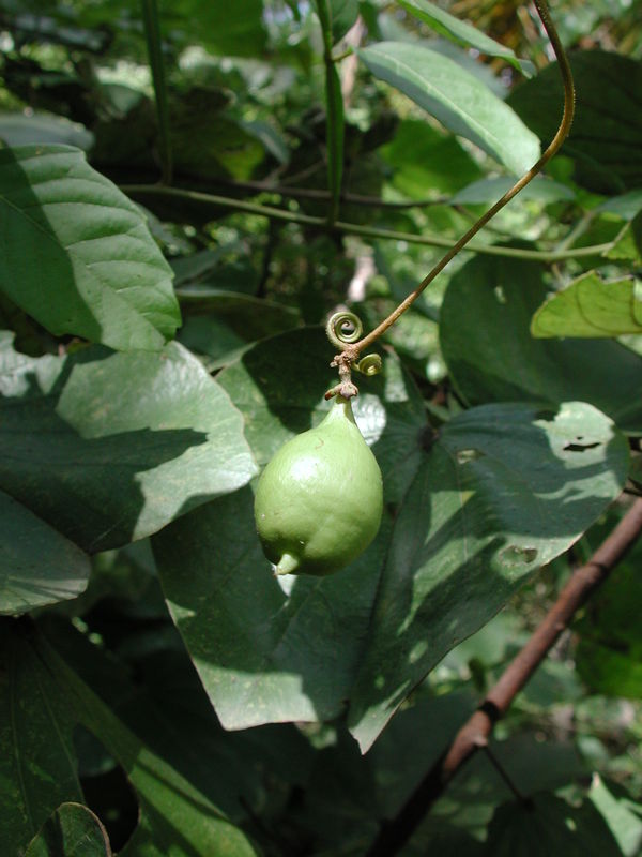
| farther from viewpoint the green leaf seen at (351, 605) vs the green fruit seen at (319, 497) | green leaf |
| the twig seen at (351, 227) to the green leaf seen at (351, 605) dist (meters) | 0.127 |
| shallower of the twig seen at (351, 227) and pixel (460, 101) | pixel (460, 101) |
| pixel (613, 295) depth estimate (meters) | 0.315 |
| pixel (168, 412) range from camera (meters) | 0.326 |
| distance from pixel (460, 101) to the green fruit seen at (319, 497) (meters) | 0.124 |
